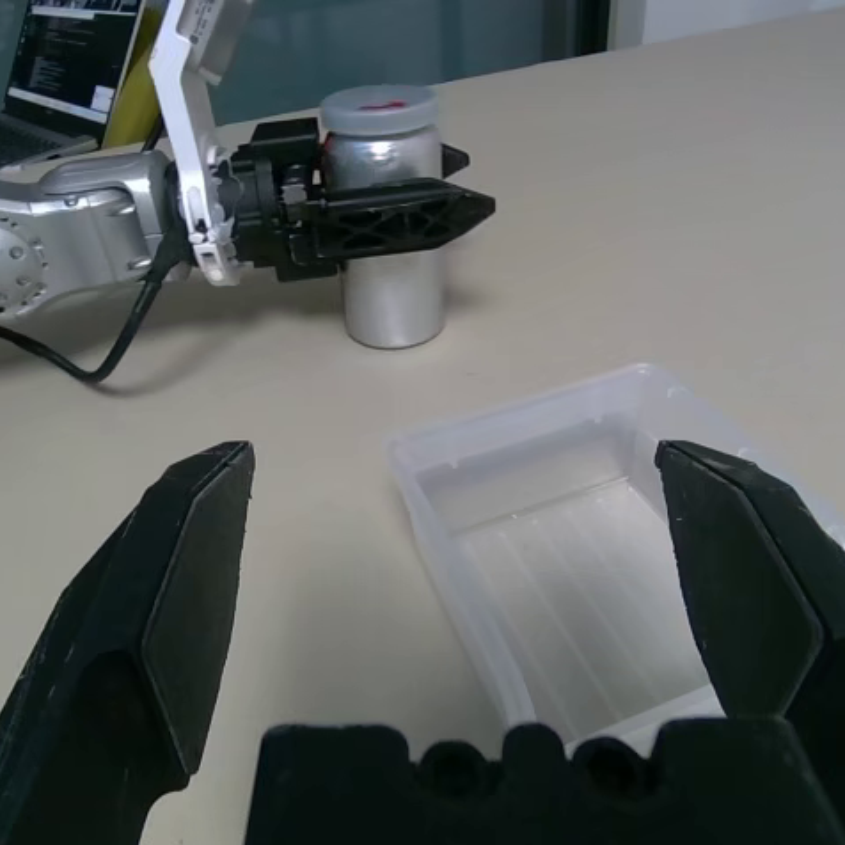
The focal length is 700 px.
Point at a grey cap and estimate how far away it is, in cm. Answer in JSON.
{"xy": [368, 110], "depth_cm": 28.1}
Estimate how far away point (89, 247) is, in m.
0.292
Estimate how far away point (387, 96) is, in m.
0.295
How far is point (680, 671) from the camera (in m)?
0.205
